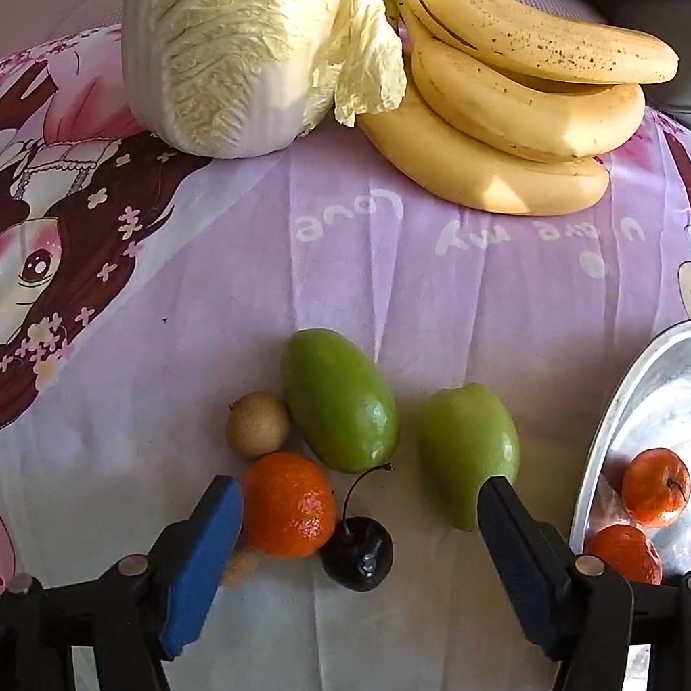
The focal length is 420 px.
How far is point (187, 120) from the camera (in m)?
0.15
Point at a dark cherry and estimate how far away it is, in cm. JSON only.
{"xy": [357, 552], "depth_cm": 13.5}
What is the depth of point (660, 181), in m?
0.23
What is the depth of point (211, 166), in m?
0.19
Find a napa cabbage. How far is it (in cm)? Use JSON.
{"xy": [251, 33], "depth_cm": 10.1}
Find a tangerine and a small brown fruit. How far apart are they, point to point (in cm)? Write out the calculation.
Tangerine: pixel (288, 505), depth ≈ 12.8 cm
Small brown fruit: pixel (258, 424), depth ≈ 14.1 cm
Gap across the image ≈ 2.8 cm
Depth gap = 14.1 - 12.8 = 1.3 cm
Total distance = sqrt(gap across the image^2 + depth gap^2) = sqrt(2.8^2 + 1.3^2) = 3.1 cm
